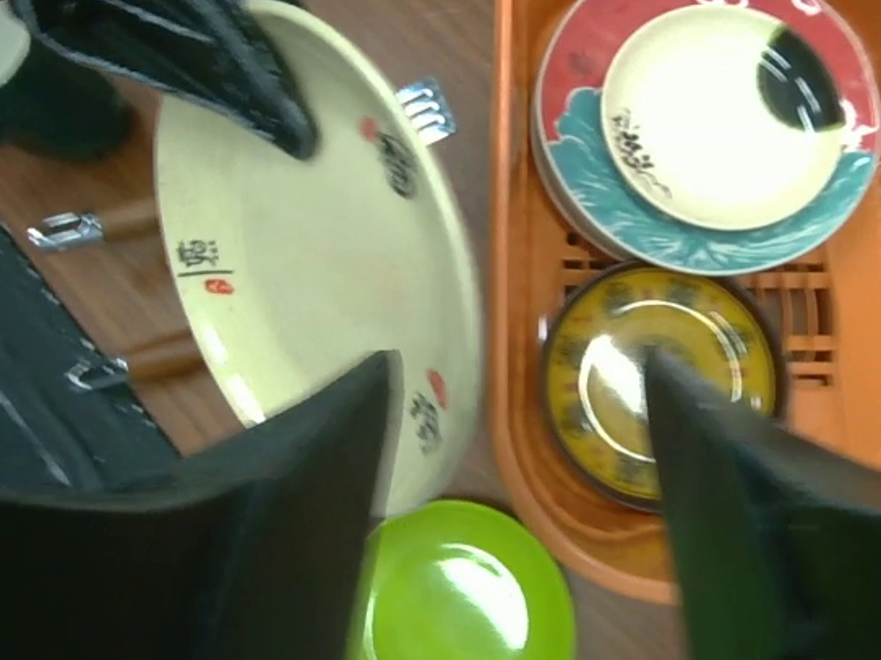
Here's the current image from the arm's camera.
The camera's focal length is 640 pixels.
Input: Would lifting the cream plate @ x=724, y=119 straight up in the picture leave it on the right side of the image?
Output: yes
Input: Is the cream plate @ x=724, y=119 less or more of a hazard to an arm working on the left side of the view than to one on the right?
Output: less
